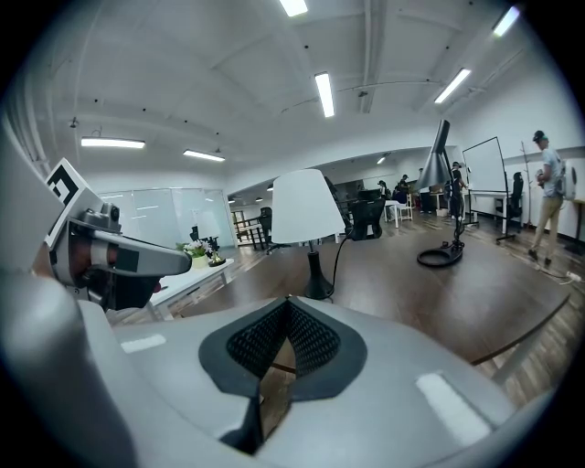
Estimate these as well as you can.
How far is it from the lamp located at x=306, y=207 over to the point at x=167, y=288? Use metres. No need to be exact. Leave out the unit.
0.8

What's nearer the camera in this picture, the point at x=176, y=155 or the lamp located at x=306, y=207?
lamp located at x=306, y=207

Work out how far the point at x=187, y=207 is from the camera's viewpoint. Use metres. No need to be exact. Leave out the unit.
3.5

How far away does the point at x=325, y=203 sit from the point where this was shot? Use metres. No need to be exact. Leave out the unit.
0.3

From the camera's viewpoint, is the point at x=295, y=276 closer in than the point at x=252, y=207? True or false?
true

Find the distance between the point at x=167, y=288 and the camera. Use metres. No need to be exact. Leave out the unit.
0.6

